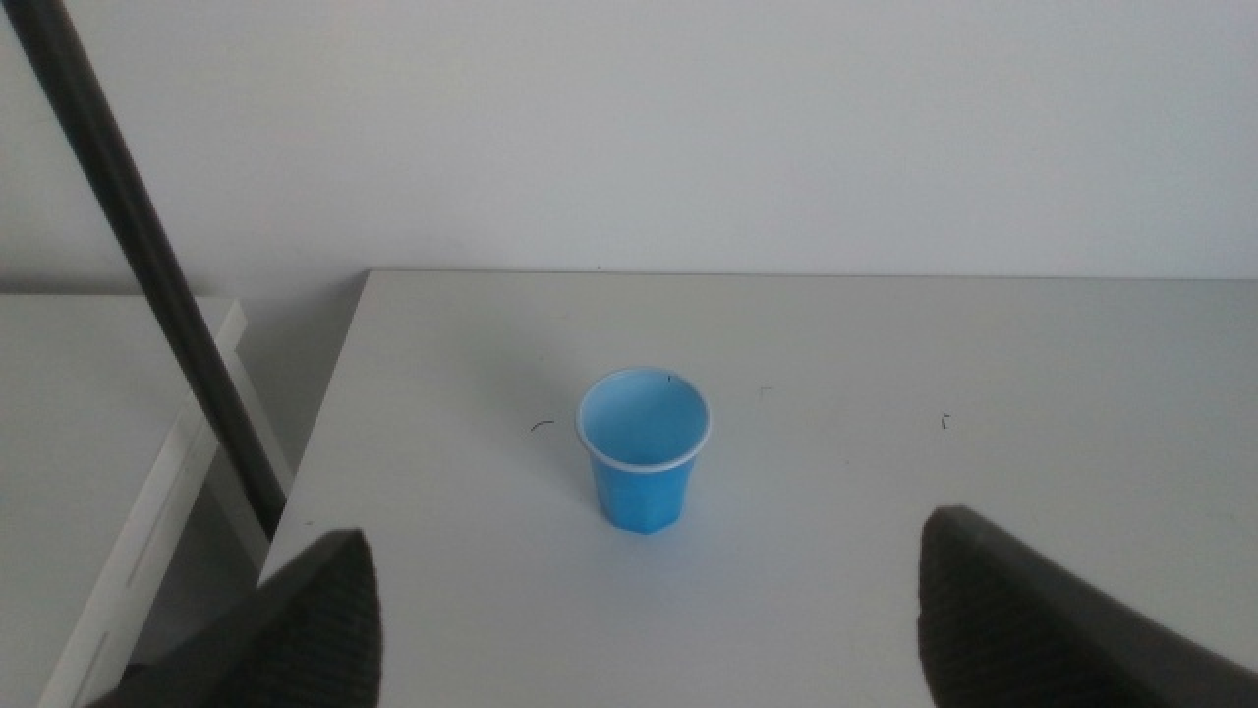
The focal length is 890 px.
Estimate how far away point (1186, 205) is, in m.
0.620
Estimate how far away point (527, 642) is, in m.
0.458
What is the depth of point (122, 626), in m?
0.505
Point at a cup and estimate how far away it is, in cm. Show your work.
Location: (643, 421)
Edges: (627, 370), (674, 520)
Apparent size = sqrt((674 - 627)^2 + (520 - 370)^2) = 157 px
Actual size ≈ 8.9 cm
Distance from the camera = focal length * actual size / apparent size = 890 * 8.9 / 157 = 50.5 cm
